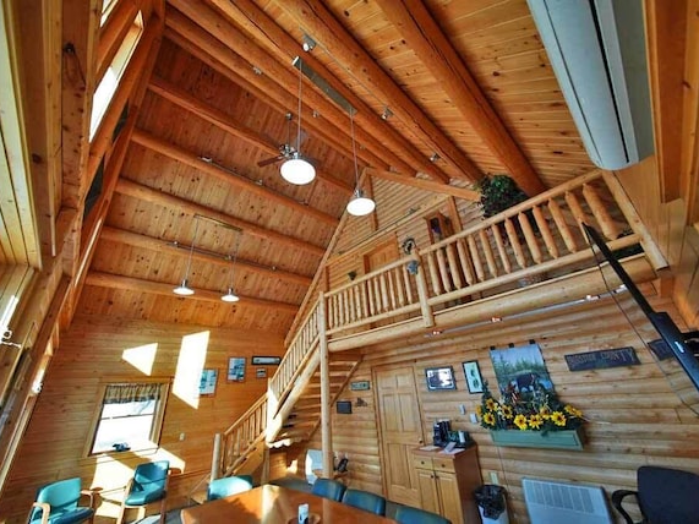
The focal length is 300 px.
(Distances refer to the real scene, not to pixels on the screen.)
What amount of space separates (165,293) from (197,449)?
12.1ft

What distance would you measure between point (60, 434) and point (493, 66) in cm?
891

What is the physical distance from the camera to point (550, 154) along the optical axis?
11.3 feet

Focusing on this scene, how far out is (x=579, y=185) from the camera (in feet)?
9.31

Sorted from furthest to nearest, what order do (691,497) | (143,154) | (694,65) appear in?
(143,154) → (691,497) → (694,65)

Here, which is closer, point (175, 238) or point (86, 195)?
point (86, 195)

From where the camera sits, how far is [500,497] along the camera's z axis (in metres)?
3.76

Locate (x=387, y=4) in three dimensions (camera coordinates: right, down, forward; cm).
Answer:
(28, -188, 215)

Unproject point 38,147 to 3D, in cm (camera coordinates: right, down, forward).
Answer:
(-155, -57, 152)

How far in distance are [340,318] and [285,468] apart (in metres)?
5.09

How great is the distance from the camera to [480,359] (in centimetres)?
458

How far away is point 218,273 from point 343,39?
6221 mm

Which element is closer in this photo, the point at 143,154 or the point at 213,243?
the point at 143,154

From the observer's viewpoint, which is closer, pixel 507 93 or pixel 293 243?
pixel 507 93

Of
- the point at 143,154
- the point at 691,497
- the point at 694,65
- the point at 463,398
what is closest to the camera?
the point at 694,65

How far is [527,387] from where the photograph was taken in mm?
3999

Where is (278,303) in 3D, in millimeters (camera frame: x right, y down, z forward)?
(-2075, 1204, 8766)

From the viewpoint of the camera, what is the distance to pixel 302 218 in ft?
25.9

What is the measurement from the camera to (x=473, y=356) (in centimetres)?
467

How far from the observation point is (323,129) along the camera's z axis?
560 cm

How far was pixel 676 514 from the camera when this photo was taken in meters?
2.73

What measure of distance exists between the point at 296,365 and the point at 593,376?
189 inches

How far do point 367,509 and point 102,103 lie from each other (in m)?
4.50
